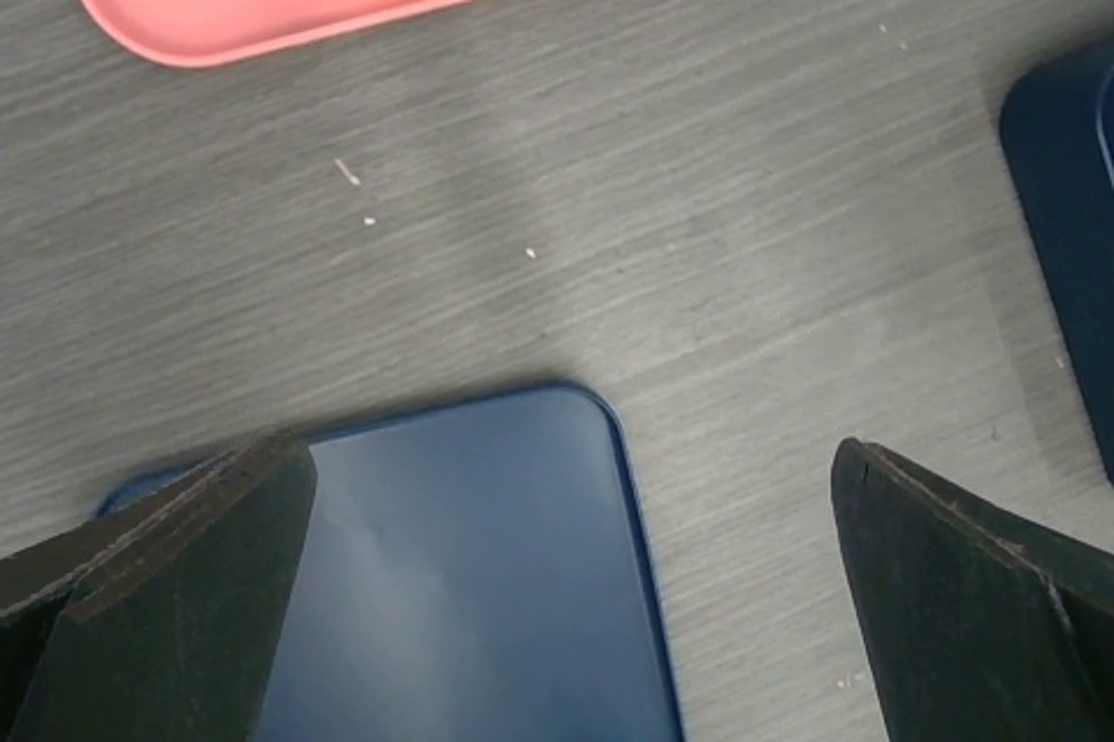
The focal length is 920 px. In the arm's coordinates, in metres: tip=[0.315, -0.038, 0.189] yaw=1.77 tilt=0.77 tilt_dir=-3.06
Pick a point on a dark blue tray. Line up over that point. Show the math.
Dark blue tray: at (472, 722)
Going straight down, the gripper lands at: (514, 334)
Offset right in the image ~ -0.016 m
Offset up in the image ~ -0.147 m
Image right, in the arm's axes = (cos(yaw), sin(yaw)) = (cos(1.77), sin(1.77)) = (-0.198, 0.980)
Image up, in the arm's axes = (-sin(yaw), cos(yaw)) = (-0.980, -0.198)
Move = offset right * image right + offset up * image up = -0.016 * (-0.198, 0.980) + (-0.147) * (-0.980, -0.198) = (0.147, 0.013) m
Goal = tip + move = (0.315, -0.038) + (0.147, 0.013) = (0.462, -0.025) m
Distance to move = sqrt(0.147**2 + 0.013**2) = 0.148 m
Already lined up (within 0.02 m)? 0.148 >= 0.02, so no
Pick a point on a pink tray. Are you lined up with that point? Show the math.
Pink tray: at (182, 3)
Going straight down, the gripper lands at: (514, 334)
Offset right in the image ~ -0.106 m
Offset up in the image ~ 0.108 m
Image right, in the arm's axes = (cos(yaw), sin(yaw)) = (cos(1.77), sin(1.77)) = (-0.198, 0.980)
Image up, in the arm's axes = (-sin(yaw), cos(yaw)) = (-0.980, -0.198)
Move = offset right * image right + offset up * image up = -0.106 * (-0.198, 0.980) + 0.108 * (-0.980, -0.198) = (-0.085, -0.125) m
Goal = tip + move = (0.315, -0.038) + (-0.085, -0.125) = (0.230, -0.163) m
Distance to move = sqrt((-0.085)**2 + (-0.125)**2) = 0.151 m
Lined up (within 0.02 m)? 0.151 >= 0.02, so no
